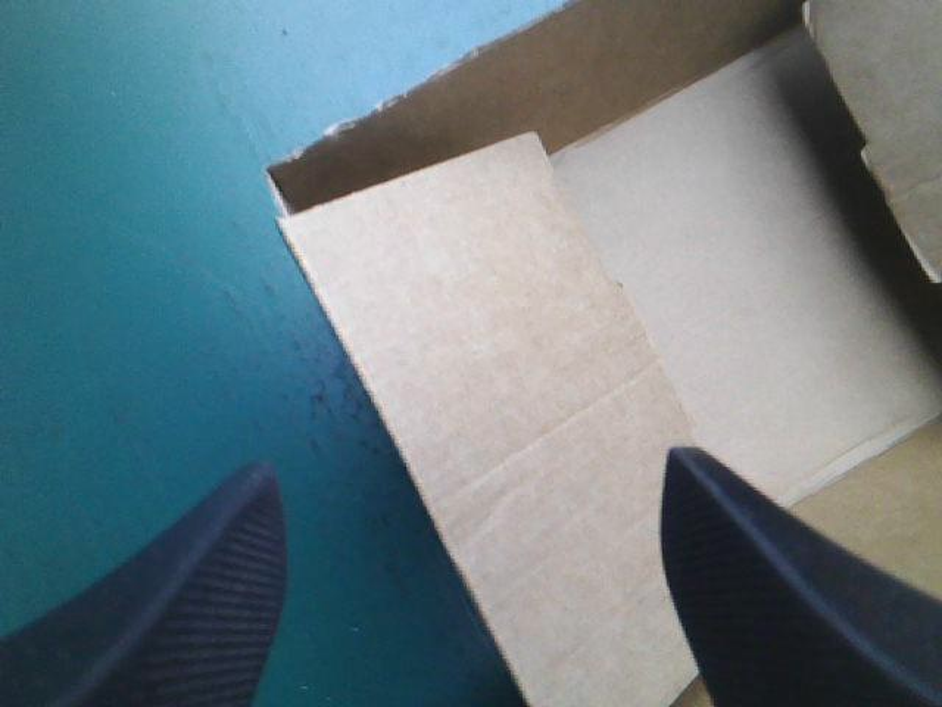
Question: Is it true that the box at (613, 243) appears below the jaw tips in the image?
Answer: no

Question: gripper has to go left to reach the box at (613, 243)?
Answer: no

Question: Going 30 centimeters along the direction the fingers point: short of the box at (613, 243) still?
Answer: no

